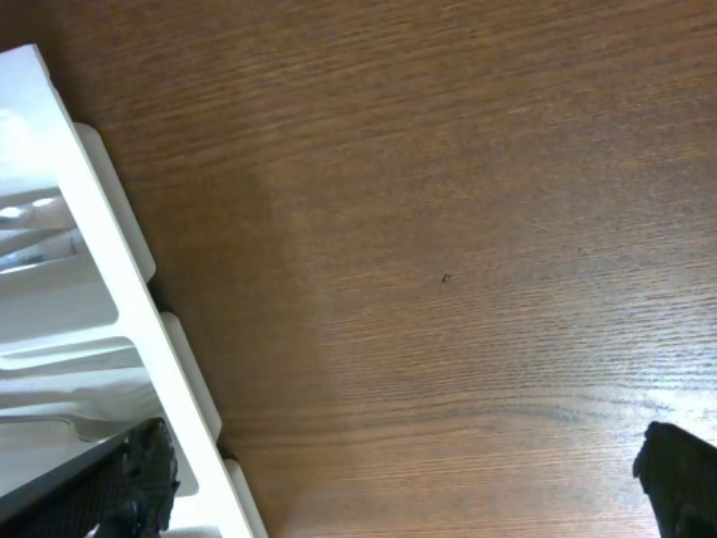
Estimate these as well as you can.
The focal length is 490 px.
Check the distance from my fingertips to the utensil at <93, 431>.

Approx. 290 millimeters.

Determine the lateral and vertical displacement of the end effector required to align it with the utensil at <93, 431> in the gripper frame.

Left: 196 millimeters, down: 146 millimeters.

